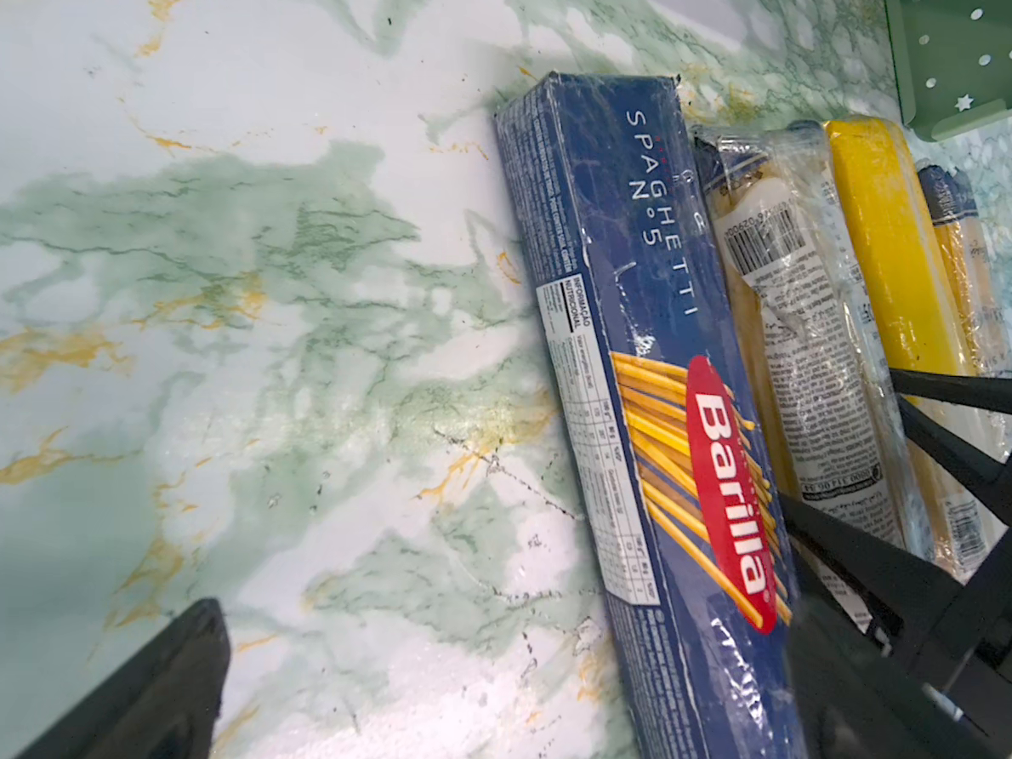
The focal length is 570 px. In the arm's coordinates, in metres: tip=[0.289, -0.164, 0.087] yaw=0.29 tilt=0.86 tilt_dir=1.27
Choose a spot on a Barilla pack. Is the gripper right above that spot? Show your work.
Barilla pack: at (691, 540)
Where the gripper would land: (347, 553)
Error right in the image: about 0.095 m
Error up in the image: about 0.000 m
Image right, in the arm's axes = (cos(yaw), sin(yaw)) = (cos(0.29), sin(0.29)) = (0.958, 0.286)
Image up, in the arm's axes = (-sin(yaw), cos(yaw)) = (-0.286, 0.958)
Move = error right * image right + error up * image up = 0.095 * (0.958, 0.286) + 0.000 * (-0.286, 0.958) = (0.091, 0.027) m
Goal = tip + move = (0.289, -0.164) + (0.091, 0.027) = (0.380, -0.137) m
Length of the move = sqrt(0.091^2 + 0.027^2) = 0.095 m
Lined up (within 0.02 m)? 0.095 >= 0.02, so no
